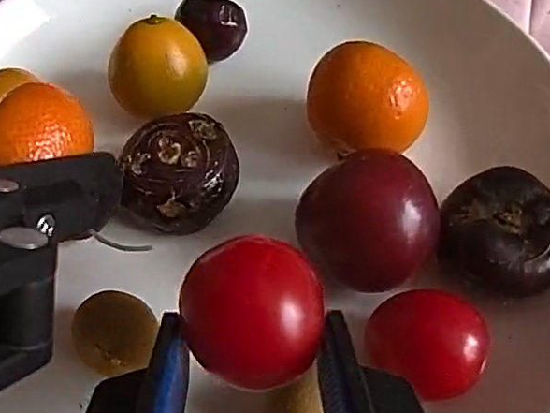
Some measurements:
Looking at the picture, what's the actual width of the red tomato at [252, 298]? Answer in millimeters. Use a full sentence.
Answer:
The red tomato at [252, 298] measures 28 millimeters across.
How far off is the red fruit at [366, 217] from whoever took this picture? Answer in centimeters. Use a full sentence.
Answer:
From the viewpoint of this photo, the red fruit at [366, 217] is 15 centimeters away.
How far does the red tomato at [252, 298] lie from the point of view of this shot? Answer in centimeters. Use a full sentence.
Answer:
The range from the camera to the red tomato at [252, 298] is 11 centimeters.
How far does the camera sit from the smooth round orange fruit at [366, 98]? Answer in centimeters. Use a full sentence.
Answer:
From the lens, the smooth round orange fruit at [366, 98] is about 17 centimeters away.
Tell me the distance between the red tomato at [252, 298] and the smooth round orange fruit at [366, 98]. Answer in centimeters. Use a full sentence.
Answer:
The 3D distance between the red tomato at [252, 298] and the smooth round orange fruit at [366, 98] comes to 9 centimeters.
